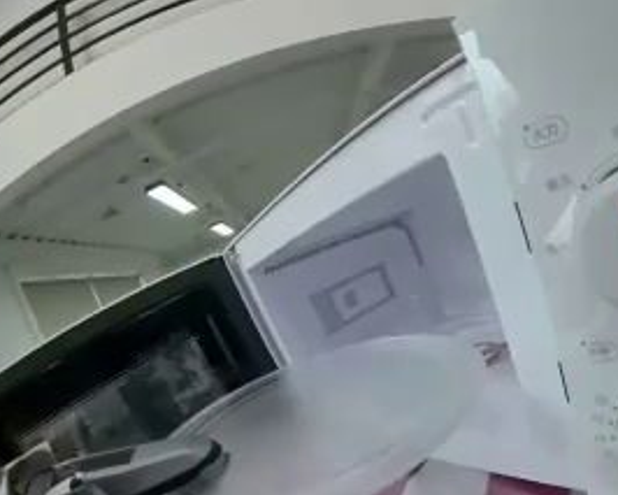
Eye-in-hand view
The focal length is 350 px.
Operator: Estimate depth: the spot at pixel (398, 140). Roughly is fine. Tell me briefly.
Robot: 17 cm, roughly.
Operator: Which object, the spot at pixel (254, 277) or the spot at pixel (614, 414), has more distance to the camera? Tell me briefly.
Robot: Farther: the spot at pixel (254, 277)
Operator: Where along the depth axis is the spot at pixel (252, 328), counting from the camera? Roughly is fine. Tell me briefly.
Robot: 40 cm from the camera.
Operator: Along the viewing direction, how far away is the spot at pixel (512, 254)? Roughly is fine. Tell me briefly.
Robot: Close to 14 cm.
